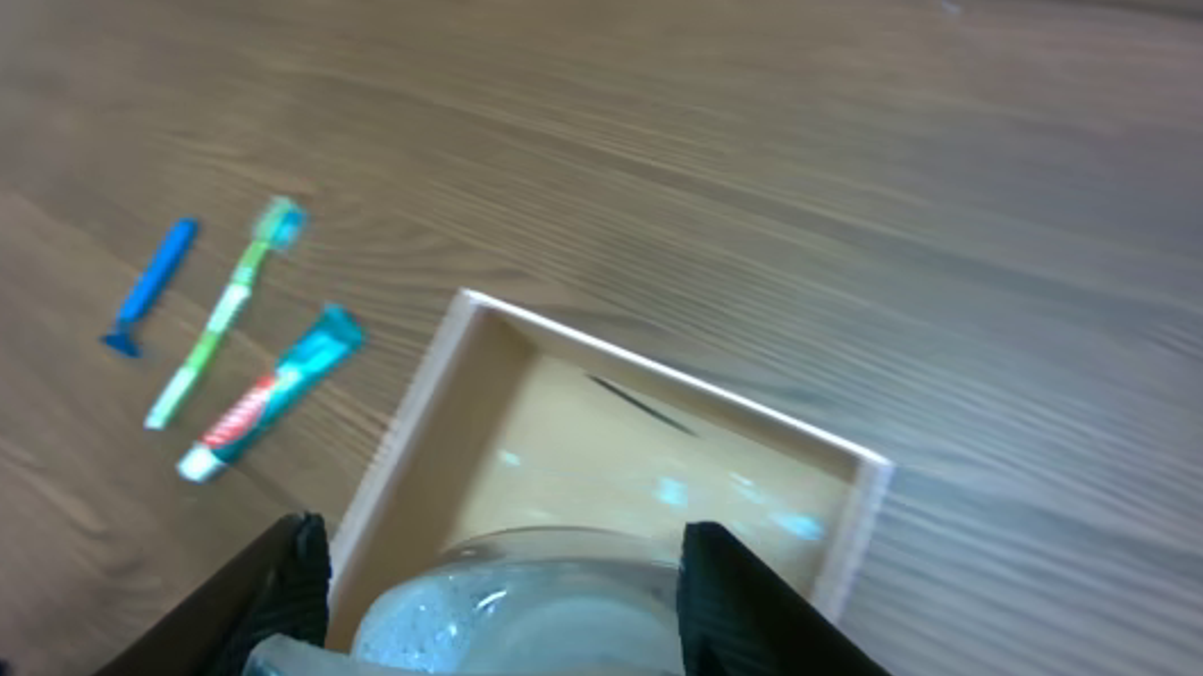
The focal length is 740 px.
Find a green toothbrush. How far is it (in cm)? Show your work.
Pixel: (282, 223)
Edge pixels: (147, 414), (294, 204)
Size in the image = √((294 − 147)² + (414 − 204)²) = 256 px
True size ≈ 18.6 cm
Distance = focal length × true size / size in the image = 740 × 18.6 / 256 = 53.8 cm
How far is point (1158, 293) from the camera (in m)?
0.334
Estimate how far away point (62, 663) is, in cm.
48.5
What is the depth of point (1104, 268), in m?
0.345
